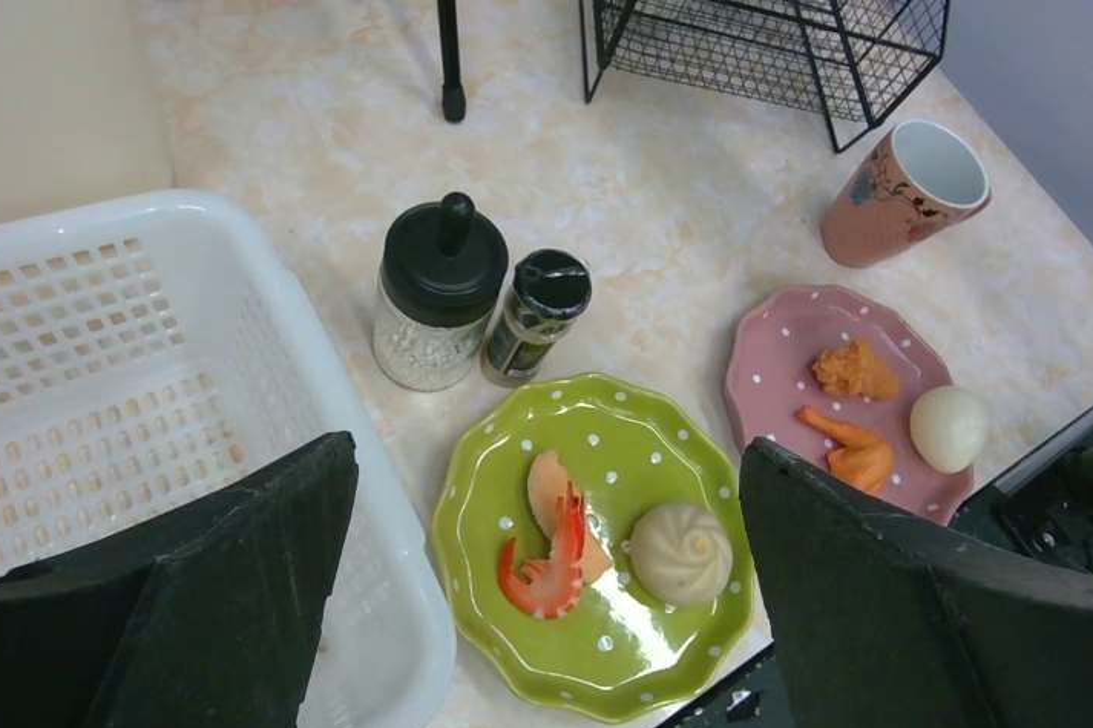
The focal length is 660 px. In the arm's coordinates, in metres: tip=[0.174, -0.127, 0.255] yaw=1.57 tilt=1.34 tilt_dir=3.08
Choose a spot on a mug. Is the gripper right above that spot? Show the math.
Mug: at (915, 190)
Where the gripper would land: (438, 594)
Offset right in the image ≈ 0.302 m
Offset up in the image ≈ 0.265 m
Image right, in the arm's axes = (cos(yaw), sin(yaw)) = (cos(1.57), sin(1.57)) = (0.001, 1.000)
Image up, in the arm's axes = (-sin(yaw), cos(yaw)) = (-1.000, 0.001)
Move = offset right × image right + offset up × image up = 0.302 × (0.001, 1.000) + 0.265 × (-1.000, 0.001) = (-0.265, 0.302) m
New position = tip + move = (0.174, -0.127) + (-0.265, 0.302) = (-0.091, 0.175) m
Distance to move = √((-0.265)² + 0.302²) = 0.402 m
Lined up (within 0.02 m)? 0.402 ≥ 0.02, so no
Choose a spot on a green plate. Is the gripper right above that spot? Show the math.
Green plate: at (618, 659)
Where the gripper would land: (438, 594)
Offset right in the image ≈ 0.102 m
Offset up in the image ≈ -0.029 m
Image right, in the arm's axes = (cos(yaw), sin(yaw)) = (cos(1.57), sin(1.57)) = (0.001, 1.000)
Image up, in the arm's axes = (-sin(yaw), cos(yaw)) = (-1.000, 0.001)
Move = offset right × image right + offset up × image up = 0.102 × (0.001, 1.000) + (-0.029) × (-1.000, 0.001) = (0.029, 0.102) m
New position = tip + move = (0.174, -0.127) + (0.029, 0.102) = (0.203, -0.025) m
Distance to move = √(0.029² + 0.102²) = 0.106 m
Lined up (within 0.02 m)? 0.106 ≥ 0.02, so no
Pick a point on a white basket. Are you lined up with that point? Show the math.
White basket: at (112, 368)
Where the gripper would land: (438, 594)
Offset right in the image ≈ -0.181 m
Offset up in the image ≈ 0.108 m
Image right, in the arm's axes = (cos(yaw), sin(yaw)) = (cos(1.57), sin(1.57)) = (0.001, 1.000)
Image up, in the arm's axes = (-sin(yaw), cos(yaw)) = (-1.000, 0.001)
Move = offset right × image right + offset up × image up = -0.181 × (0.001, 1.000) + 0.108 × (-1.000, 0.001) = (-0.108, -0.181) m
New position = tip + move = (0.174, -0.127) + (-0.108, -0.181) = (0.066, -0.308) m
Distance to move = √((-0.108)² + (-0.181)²) = 0.211 m
Lined up (within 0.02 m)? 0.211 ≥ 0.02, so no
